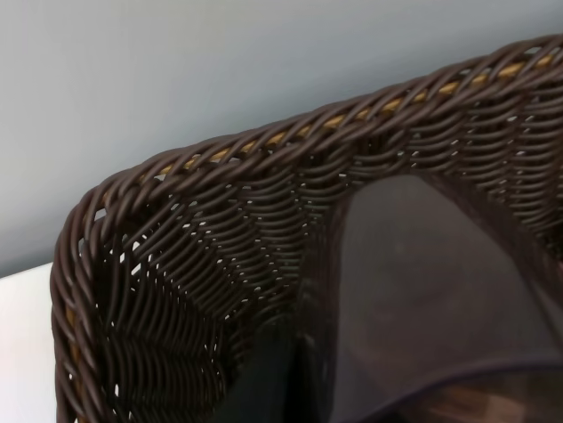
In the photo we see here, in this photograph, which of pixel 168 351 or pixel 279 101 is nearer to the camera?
pixel 168 351

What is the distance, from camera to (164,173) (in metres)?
0.183

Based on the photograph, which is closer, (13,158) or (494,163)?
(494,163)

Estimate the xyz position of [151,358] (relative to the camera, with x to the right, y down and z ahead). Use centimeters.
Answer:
(-4.6, 5.2, 19.1)

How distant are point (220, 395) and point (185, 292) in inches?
1.86

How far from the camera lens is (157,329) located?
19.9cm

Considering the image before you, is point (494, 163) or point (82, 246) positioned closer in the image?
point (82, 246)

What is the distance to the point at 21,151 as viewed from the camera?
0.800 feet

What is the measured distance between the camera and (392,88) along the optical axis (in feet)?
0.598

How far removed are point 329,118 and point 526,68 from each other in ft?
0.218

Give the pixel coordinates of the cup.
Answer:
(425,292)

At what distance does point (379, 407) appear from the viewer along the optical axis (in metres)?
0.086

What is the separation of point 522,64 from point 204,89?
0.416 feet

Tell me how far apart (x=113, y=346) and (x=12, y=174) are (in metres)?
0.123

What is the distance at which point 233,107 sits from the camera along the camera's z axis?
0.249 metres

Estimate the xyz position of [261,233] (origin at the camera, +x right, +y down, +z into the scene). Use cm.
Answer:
(-0.8, 0.9, 21.4)

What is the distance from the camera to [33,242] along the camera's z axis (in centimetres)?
29.7

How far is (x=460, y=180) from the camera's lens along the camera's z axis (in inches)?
8.28
